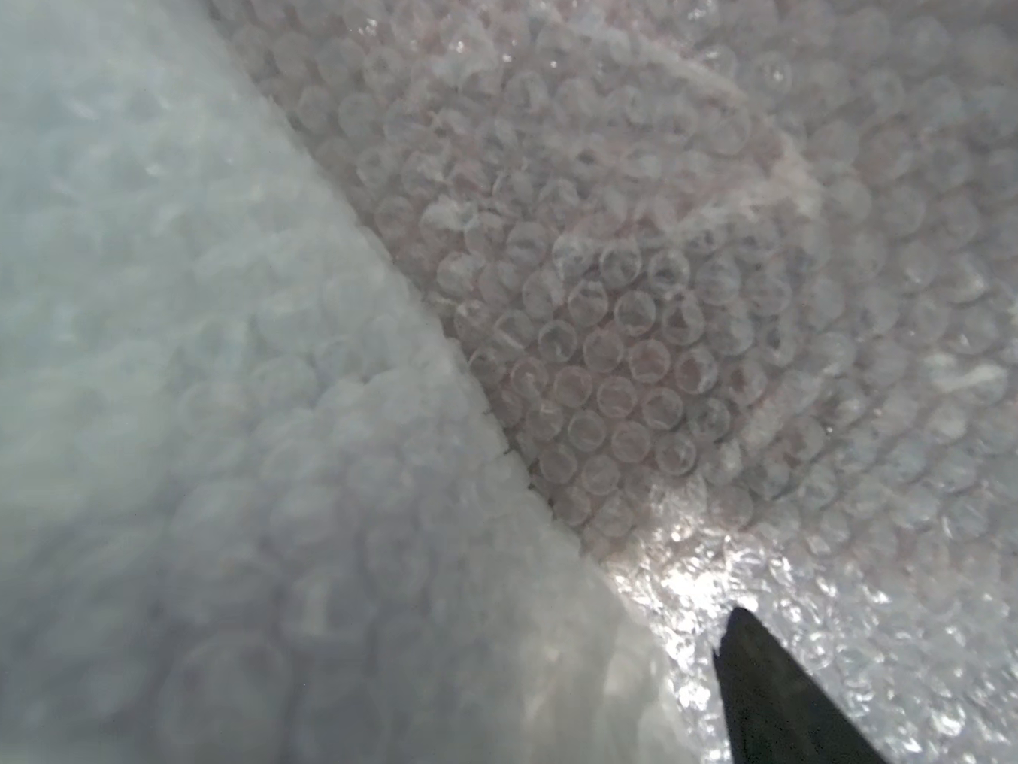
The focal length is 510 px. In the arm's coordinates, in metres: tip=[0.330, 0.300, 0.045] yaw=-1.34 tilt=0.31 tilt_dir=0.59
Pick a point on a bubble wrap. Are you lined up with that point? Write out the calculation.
Bubble wrap: pixel (813, 187)
Where the gripper would land: (559, 548)
Error right in the picture ≈ 0.049 m
Error up in the picture ≈ 0.079 m
Picture right, in the arm's axes = (cos(yaw), sin(yaw)) = (cos(-1.34), sin(-1.34)) = (0.229, -0.973)
Picture up, in the arm's axes = (-sin(yaw), cos(yaw)) = (0.973, 0.229)
Move = error right × picture right + error up × picture up = 0.049 × (0.229, -0.973) + 0.079 × (0.973, 0.229) = (0.088, -0.030) m
Target = tip + move = (0.330, 0.300) + (0.088, -0.030) = (0.418, 0.270) m
Distance to move = √(0.088² + (-0.030)²) = 0.093 m
Lined up (within 0.02 m)? 0.093 ≥ 0.02, so no
